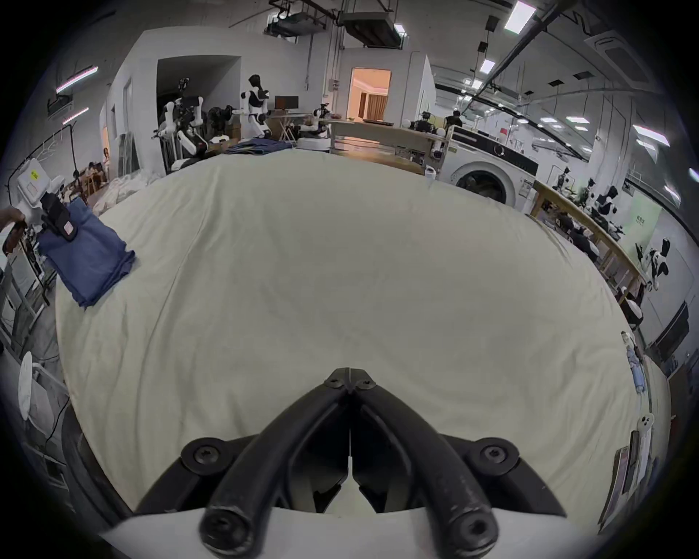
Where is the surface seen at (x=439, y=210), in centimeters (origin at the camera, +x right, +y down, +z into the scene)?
(22.7, -17.3, 47.0)

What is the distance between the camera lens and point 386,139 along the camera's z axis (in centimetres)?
117.1

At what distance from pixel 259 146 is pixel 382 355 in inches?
39.89

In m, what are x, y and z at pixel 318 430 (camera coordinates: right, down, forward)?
(-0.013, 0.061, 0.069)

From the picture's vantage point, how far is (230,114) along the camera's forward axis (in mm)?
2732

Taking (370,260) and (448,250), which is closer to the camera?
(370,260)

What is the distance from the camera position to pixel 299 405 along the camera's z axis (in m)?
0.08

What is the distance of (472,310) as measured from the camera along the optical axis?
0.24 meters

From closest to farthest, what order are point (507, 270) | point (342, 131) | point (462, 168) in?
point (507, 270), point (462, 168), point (342, 131)

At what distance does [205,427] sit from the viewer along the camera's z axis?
0.364 feet

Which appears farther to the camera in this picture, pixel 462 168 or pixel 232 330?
pixel 462 168

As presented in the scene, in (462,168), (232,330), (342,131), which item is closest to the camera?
(232,330)

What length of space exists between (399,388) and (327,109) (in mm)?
4079

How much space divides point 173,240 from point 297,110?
5.84m

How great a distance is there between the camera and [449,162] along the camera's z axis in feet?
3.30

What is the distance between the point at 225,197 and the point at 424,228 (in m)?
0.44

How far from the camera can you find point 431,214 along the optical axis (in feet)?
1.45

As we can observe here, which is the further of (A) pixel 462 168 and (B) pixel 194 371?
(A) pixel 462 168

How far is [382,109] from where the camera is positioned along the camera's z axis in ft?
14.94

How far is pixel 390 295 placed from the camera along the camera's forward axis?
0.24 meters

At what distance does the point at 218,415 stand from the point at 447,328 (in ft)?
0.79

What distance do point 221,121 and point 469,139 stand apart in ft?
14.20

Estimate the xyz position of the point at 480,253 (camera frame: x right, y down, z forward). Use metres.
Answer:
(0.251, -0.049, 0.344)
